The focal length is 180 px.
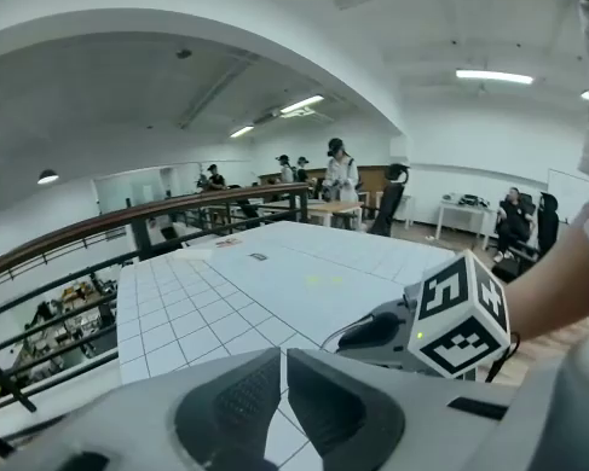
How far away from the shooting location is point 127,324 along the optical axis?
290mm

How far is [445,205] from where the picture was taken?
9.691 ft

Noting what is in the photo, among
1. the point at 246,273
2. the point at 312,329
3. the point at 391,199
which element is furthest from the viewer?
the point at 391,199

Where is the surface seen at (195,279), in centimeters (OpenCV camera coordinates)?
(-29.9, 12.8, 49.4)

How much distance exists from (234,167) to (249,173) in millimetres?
552

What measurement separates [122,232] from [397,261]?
5.243m

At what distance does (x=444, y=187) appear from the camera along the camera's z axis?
3341mm

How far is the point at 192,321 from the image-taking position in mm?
321

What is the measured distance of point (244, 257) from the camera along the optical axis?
25.53 inches

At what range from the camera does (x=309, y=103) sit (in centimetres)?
338.0

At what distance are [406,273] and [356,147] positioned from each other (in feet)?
14.964

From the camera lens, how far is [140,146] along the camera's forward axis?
3493mm

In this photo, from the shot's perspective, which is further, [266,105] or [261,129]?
[261,129]

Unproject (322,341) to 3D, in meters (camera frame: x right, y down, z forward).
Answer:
(0.050, 0.181, 0.281)

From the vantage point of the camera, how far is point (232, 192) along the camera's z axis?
43.53 inches

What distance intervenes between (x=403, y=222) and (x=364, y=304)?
14.613ft

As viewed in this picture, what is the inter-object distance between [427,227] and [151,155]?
6838 millimetres

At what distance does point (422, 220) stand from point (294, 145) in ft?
12.778

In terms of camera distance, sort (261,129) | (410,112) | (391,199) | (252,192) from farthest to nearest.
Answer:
1. (261,129)
2. (410,112)
3. (391,199)
4. (252,192)

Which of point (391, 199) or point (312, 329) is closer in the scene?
point (312, 329)

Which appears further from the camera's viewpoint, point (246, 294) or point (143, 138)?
point (143, 138)

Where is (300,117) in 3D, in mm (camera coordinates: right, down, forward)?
(195, -3310, 4765)

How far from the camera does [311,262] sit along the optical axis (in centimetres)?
58.8
